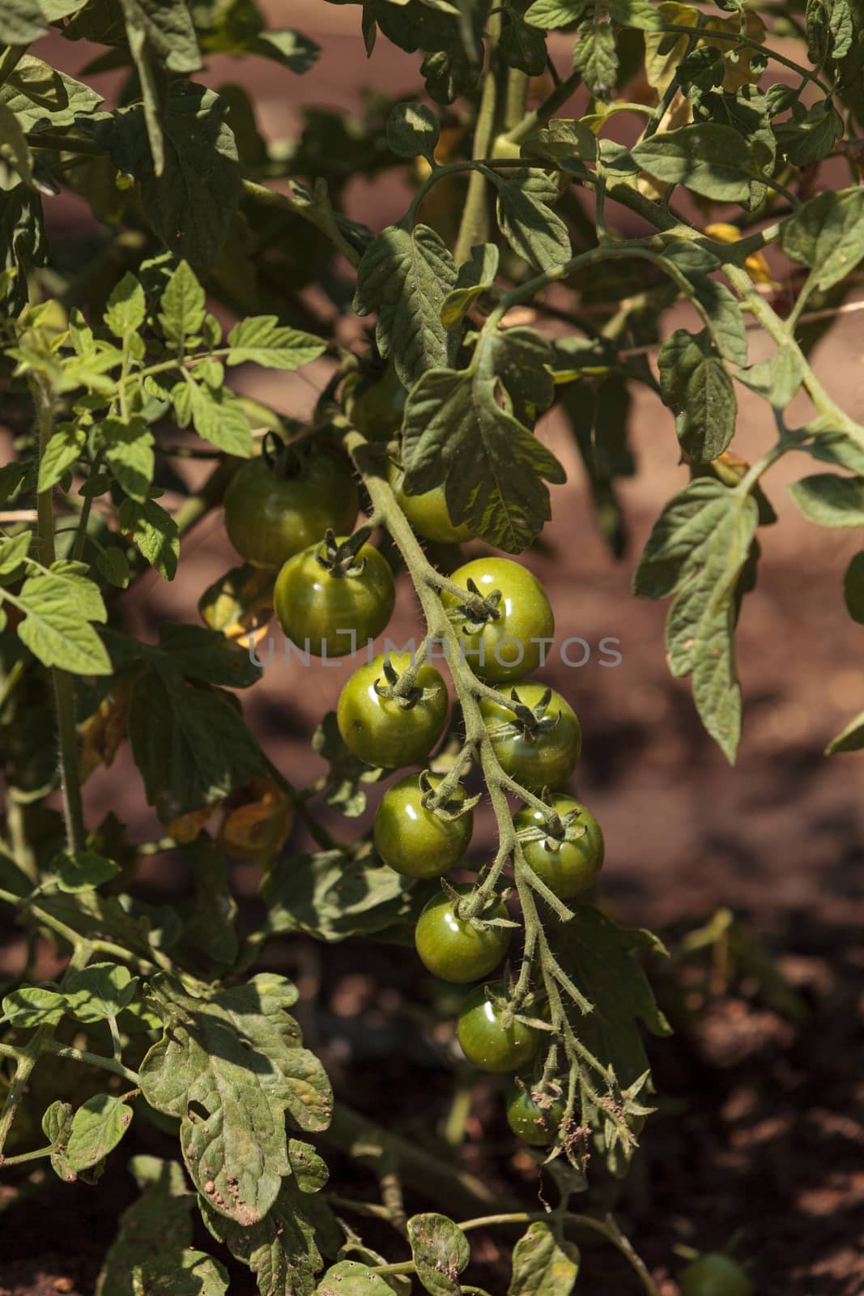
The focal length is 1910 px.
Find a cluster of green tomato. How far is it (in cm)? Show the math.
Pixel: (417, 718)
Opposite edges: (313, 449), (557, 1123)
Size in pixels = √((557 - 313)² + (1123 - 449)²) = 717 px
True size ≈ 18.5 cm
Distance = focal length × true size / size in pixels = 1910 × 18.5 / 717 = 49.3 cm
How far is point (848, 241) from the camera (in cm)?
45.5
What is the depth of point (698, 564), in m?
0.440
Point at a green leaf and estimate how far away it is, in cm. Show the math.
Pixel: (704, 594)
Opposite edges: (695, 479), (729, 760)
Size in pixels = √((729 - 695)² + (760 - 479)²) = 283 px
True size ≈ 6.4 cm
Distance = focal length × true size / size in pixels = 1910 × 6.4 / 283 = 43.2 cm
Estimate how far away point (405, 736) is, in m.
0.492
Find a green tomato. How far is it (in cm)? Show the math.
Pixel: (289, 505)
Opposite edges: (228, 535), (352, 475)
Size in pixels = √((352 - 228)² + (535 - 475)²) = 138 px
True size ≈ 4.0 cm
Distance = focal length × true size / size in pixels = 1910 × 4.0 / 138 = 55.4 cm
